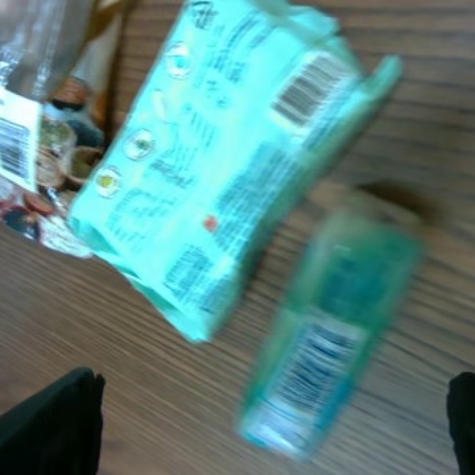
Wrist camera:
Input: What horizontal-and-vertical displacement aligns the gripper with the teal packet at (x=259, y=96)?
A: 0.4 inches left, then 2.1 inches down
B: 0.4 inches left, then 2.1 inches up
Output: B
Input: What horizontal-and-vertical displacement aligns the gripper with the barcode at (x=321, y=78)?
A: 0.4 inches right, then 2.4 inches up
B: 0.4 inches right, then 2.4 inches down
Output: A
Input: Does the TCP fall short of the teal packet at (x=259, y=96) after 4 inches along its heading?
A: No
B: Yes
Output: A
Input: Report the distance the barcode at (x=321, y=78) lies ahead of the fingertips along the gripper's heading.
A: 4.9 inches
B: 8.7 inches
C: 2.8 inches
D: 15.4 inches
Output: C
